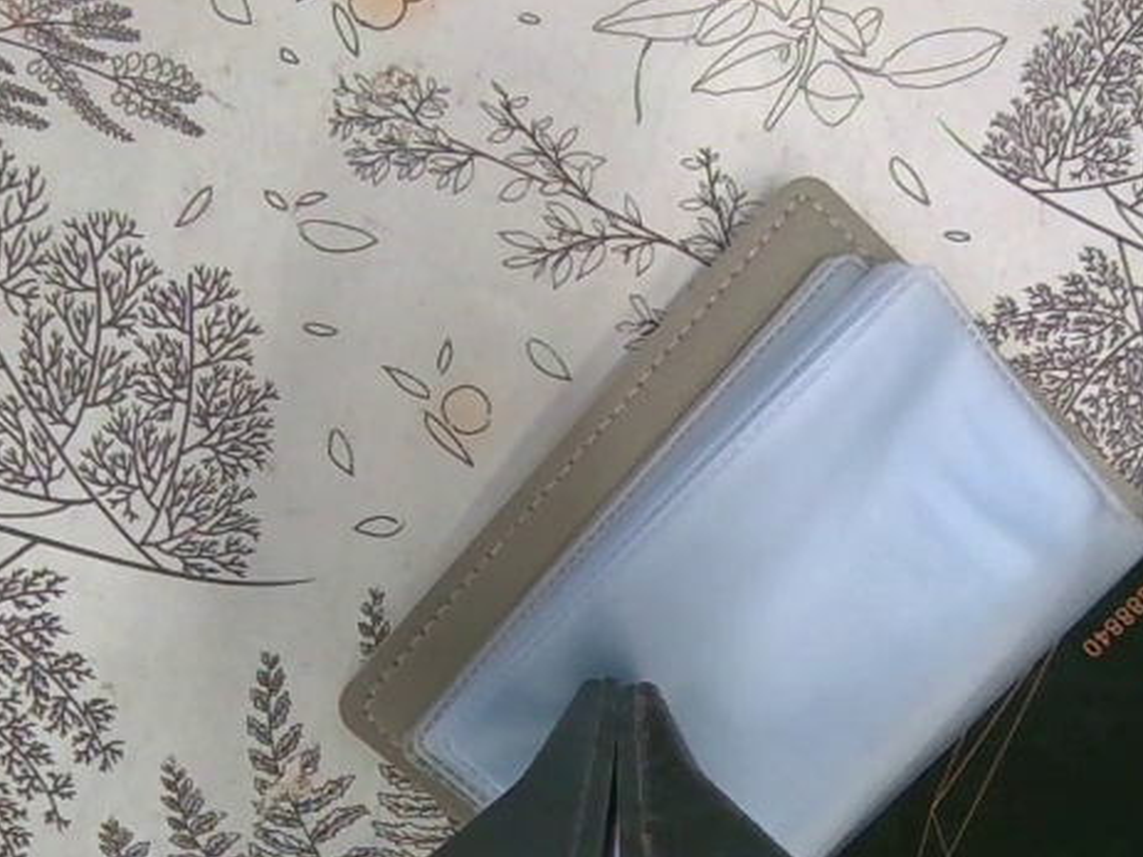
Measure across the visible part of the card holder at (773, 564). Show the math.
Actual size: about 5.9 cm
Edge pixels: (640, 479), (925, 764)
Apparent size = sqrt((925 - 640)^2 + (764 - 479)^2) = 403 px
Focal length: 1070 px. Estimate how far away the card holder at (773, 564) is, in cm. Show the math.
Distance = focal length * actual size / apparent size = 1070 * 5.9 / 403 = 15.7 cm
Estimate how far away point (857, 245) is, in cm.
16.2
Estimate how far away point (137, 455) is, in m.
0.153
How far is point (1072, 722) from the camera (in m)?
0.151
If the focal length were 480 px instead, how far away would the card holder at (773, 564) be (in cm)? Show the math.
Distance = focal length * actual size / apparent size = 480 * 5.9 / 403 = 7.0 cm
